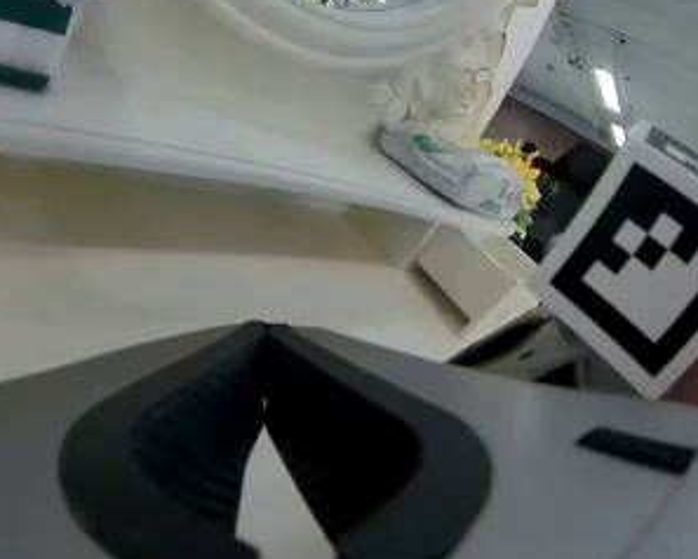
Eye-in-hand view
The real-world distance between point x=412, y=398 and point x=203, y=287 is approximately 0.167 m.
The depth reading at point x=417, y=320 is 0.337 m.
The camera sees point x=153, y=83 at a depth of 0.172 m.
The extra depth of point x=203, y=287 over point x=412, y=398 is 0.130 m.
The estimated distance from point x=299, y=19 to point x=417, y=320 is 0.271 m.
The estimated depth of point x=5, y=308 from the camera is 0.119 m.
